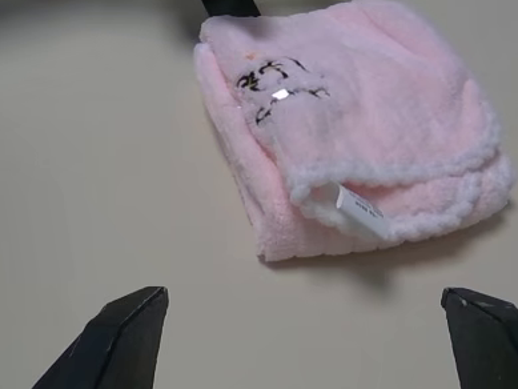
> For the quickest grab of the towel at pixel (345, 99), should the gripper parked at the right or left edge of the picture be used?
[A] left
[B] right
[B]
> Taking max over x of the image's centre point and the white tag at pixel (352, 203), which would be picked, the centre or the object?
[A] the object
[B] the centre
[A]
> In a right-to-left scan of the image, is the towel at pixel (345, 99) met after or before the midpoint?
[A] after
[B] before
[B]
